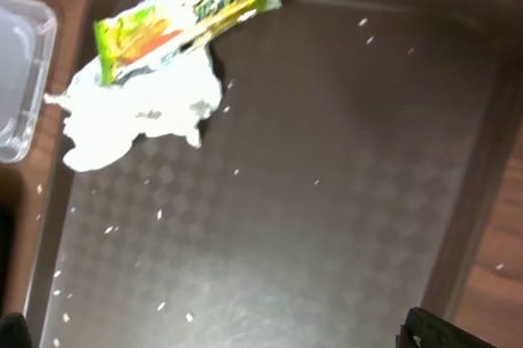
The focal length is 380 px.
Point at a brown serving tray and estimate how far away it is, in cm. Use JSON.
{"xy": [312, 235], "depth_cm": 25.2}
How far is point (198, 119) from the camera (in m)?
0.271
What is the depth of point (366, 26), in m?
0.237
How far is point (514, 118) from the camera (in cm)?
21.4
